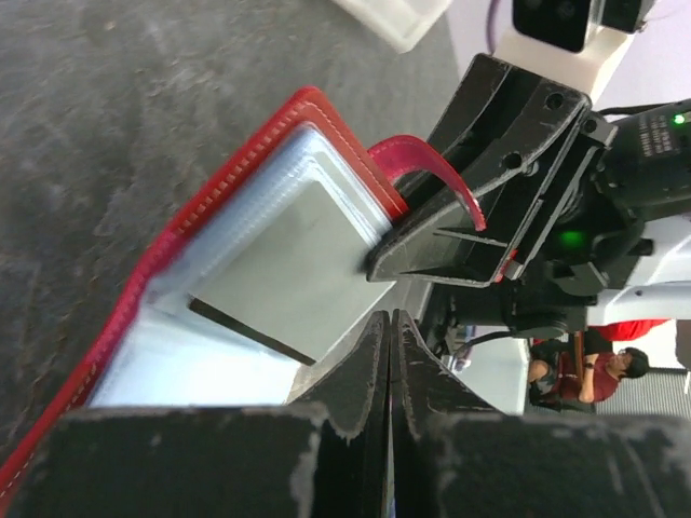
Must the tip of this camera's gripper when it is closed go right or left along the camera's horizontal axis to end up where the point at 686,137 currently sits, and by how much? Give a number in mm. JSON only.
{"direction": "right", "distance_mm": 165}

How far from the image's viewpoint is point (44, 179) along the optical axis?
0.521 ft

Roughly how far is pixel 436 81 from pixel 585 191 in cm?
28.9

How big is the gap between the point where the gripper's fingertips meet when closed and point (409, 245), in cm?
5.2

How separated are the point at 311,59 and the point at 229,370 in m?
0.207

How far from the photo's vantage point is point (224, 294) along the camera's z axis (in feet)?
0.495

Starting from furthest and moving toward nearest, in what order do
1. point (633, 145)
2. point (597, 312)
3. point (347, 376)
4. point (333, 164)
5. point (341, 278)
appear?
point (597, 312)
point (633, 145)
point (341, 278)
point (333, 164)
point (347, 376)

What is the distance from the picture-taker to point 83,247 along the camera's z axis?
16.9cm

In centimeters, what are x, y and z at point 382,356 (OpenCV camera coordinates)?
(0.8, 2.1, 10.2)

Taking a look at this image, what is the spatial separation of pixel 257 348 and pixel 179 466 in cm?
14.9

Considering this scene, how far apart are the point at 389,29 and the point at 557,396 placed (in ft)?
12.426

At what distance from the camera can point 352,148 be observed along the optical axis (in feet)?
0.501

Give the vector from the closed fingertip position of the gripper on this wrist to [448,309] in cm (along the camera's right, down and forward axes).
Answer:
(9.5, 3.4, 33.4)

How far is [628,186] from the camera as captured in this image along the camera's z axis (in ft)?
0.815

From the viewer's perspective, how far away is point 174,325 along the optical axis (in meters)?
0.146

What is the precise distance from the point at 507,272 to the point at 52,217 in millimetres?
195

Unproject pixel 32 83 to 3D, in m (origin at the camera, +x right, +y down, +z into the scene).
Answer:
(-0.097, -0.055, 0.157)

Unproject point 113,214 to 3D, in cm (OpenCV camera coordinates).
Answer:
(-8.4, -1.6, 17.9)

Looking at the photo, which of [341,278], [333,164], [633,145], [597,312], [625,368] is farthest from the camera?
[625,368]

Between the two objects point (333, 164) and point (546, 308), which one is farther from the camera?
point (546, 308)

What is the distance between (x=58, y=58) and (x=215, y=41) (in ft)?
0.257

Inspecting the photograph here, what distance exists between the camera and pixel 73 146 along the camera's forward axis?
0.167 meters

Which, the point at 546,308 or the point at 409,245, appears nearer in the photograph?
the point at 409,245

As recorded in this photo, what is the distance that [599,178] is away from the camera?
0.853 feet

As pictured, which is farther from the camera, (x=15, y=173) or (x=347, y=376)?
(x=15, y=173)

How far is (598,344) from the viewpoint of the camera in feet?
10.625

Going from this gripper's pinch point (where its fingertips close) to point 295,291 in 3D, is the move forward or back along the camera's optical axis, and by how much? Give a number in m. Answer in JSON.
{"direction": "forward", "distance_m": 0.023}
